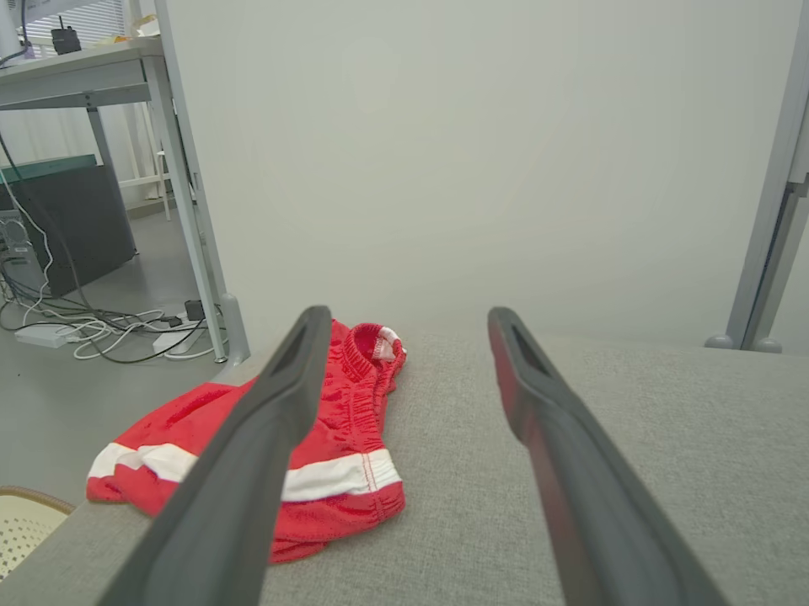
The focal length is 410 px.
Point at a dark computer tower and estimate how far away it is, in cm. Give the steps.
Location: (71, 194)
Endpoints: (38, 175), (76, 286)
Span in pixels = √((76 − 38)² + (286 − 175)²) = 117 px
Physical span ≈ 43.9 cm
Depth = focal length × physical span ÷ span in pixels = 410 × 43.9 ÷ 117 = 153.8 cm
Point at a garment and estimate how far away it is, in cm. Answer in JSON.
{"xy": [344, 485], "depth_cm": 23.0}
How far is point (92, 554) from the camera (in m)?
0.24
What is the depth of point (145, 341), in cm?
125.0
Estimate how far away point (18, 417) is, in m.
0.96
